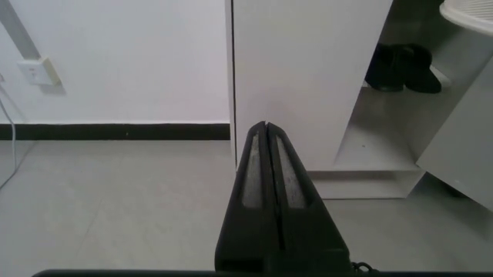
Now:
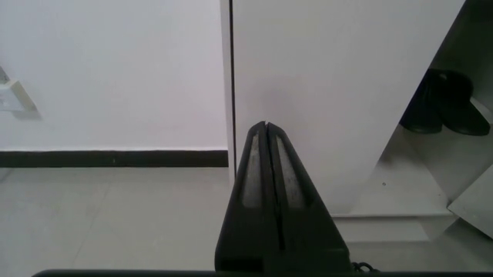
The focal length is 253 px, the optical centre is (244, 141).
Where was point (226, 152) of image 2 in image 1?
[228, 126]
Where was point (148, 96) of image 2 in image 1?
[160, 72]
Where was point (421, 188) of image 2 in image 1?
[394, 148]
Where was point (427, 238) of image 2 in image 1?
[402, 194]
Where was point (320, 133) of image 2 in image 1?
[304, 87]
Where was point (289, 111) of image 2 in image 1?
[278, 67]
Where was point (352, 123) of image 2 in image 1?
[328, 78]
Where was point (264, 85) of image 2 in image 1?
[259, 45]
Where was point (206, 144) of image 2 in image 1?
[210, 117]
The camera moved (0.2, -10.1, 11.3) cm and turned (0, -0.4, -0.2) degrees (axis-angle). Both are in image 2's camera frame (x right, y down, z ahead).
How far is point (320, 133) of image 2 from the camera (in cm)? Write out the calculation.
In image 1: (304, 87)
Lens distortion: small
Corrected for the turn = (304, 87) rotated by (0, 0.4, 0.2) degrees = (306, 87)
Shift in y = 87 - 133 = -46 px
Pixels from centre = 87 - 141 = -54 px
Depth = (focal length × move down - pixels from centre × move ahead) / shift = (253 × (-10.1) - (-54) × 11.3) / (-46) = (-2555.3 - (-610.2)) / (-46) = -1945.1 / (-46) = 42.3 cm
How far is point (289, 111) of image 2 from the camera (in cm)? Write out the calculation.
In image 1: (278, 67)
Lens distortion: small
Corrected for the turn = (278, 67) rotated by (0, 0.4, 0.2) degrees = (280, 67)
Shift in y = 67 - 111 = -44 px
Pixels from centre = 67 - 141 = -74 px
Depth = (focal length × move down - pixels from centre × move ahead) / shift = (253 × (-10.1) - (-74) × 11.3) / (-44) = (-2555.3 - (-836.2)) / (-44) = -1719.1 / (-44) = 39.1 cm
